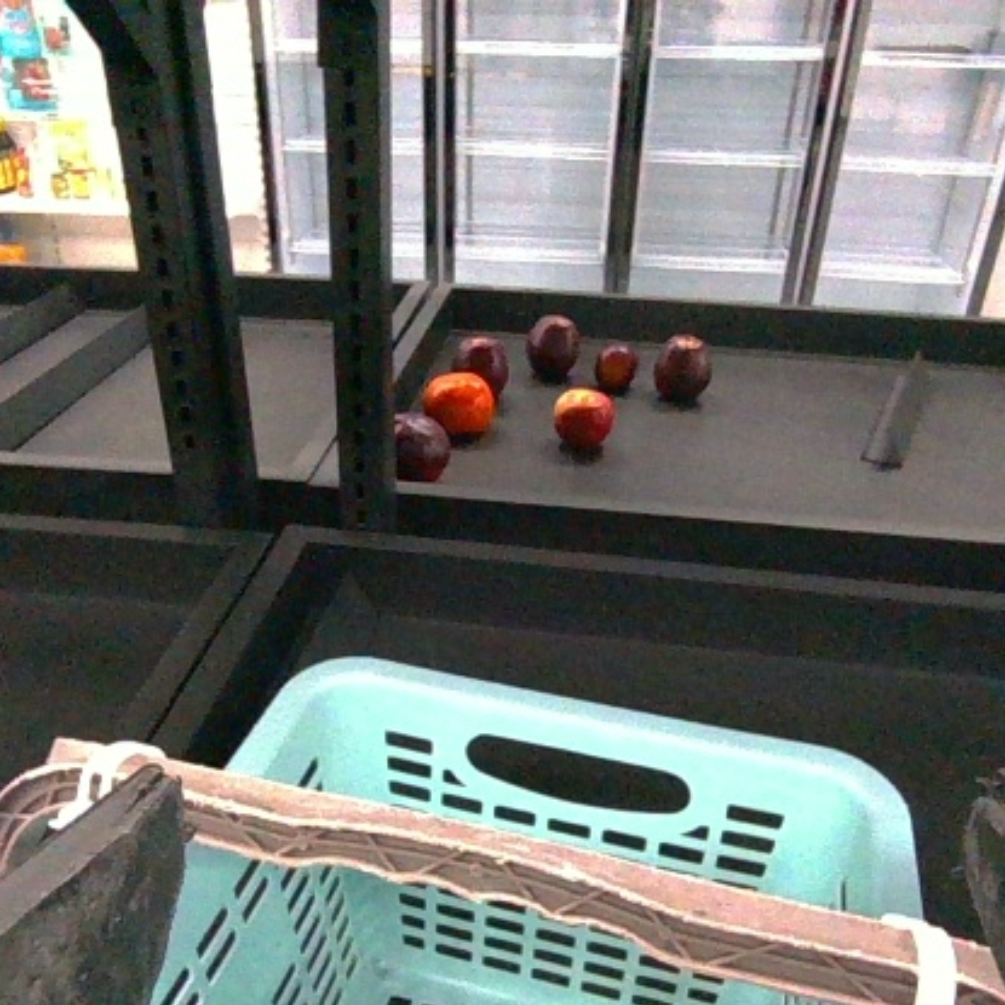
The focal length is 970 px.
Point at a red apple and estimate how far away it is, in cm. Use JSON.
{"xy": [584, 412], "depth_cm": 122.7}
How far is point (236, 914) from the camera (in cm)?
40.0
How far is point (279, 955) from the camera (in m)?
0.44
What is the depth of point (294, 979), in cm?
45.2
